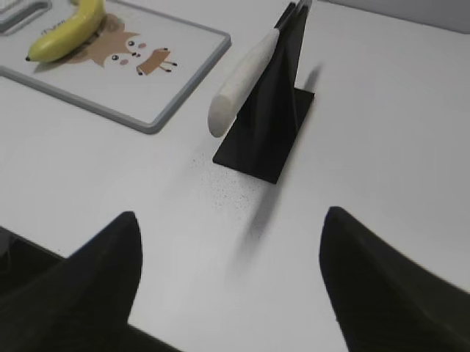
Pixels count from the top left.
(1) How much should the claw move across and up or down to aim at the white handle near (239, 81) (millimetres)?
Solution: Right 8 millimetres and up 16 millimetres.
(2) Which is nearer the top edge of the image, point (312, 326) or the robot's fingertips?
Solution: The robot's fingertips.
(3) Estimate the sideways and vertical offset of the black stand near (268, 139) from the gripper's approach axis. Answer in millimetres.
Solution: Right 46 millimetres and down 75 millimetres.
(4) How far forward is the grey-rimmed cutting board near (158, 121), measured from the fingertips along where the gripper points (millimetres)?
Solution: 323 millimetres.
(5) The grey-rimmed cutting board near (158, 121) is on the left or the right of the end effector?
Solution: Left.
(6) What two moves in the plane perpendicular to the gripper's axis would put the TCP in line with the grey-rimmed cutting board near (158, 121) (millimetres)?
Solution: Left 85 millimetres and down 63 millimetres.
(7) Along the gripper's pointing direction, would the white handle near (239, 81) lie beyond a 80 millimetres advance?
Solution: Yes.
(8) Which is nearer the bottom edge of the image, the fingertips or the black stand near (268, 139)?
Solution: The fingertips.
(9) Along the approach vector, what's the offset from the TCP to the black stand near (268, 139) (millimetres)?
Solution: 289 millimetres.
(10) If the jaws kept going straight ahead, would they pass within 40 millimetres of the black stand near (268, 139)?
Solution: No.
